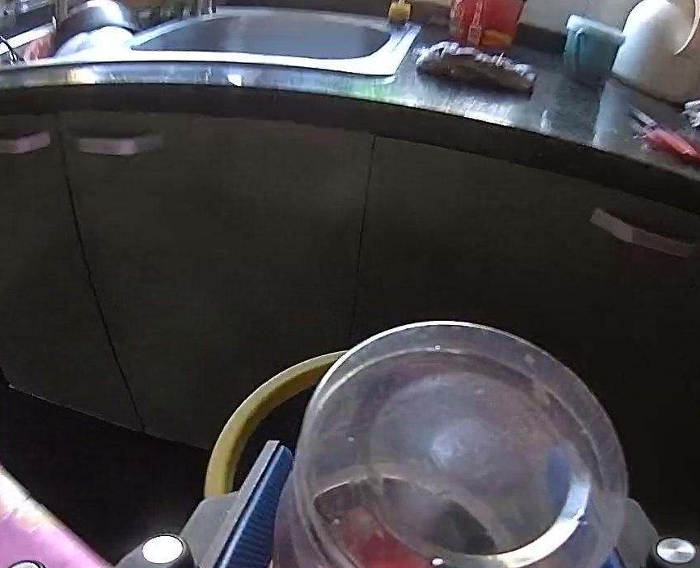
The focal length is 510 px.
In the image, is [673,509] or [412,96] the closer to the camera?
[412,96]

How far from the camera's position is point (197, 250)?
0.620 meters

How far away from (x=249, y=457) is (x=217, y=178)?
339 mm

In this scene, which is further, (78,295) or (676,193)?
(78,295)

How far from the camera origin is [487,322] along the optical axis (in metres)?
0.598

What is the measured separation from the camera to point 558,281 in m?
0.542

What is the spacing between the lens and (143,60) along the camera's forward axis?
1.778 feet

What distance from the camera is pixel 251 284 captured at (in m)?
0.634

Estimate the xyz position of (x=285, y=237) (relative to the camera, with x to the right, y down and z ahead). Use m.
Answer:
(-0.075, -0.054, 0.581)

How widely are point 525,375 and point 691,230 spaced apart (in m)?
0.520

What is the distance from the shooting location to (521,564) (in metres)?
0.063

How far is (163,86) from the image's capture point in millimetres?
489

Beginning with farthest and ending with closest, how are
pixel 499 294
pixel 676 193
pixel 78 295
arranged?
pixel 78 295
pixel 499 294
pixel 676 193

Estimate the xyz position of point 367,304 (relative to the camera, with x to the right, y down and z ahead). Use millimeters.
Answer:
(21, 24, 617)

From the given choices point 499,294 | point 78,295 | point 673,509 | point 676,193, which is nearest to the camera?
point 676,193

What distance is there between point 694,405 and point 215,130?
75.4 cm

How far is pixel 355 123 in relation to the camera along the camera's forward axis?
48.0cm

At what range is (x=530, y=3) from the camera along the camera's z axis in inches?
32.83

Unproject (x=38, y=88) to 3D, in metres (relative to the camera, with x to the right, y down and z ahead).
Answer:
(-0.397, -0.249, 0.512)

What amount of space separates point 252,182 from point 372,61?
8.14 inches

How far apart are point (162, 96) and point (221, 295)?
27.3cm

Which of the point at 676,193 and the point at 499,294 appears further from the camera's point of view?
the point at 499,294
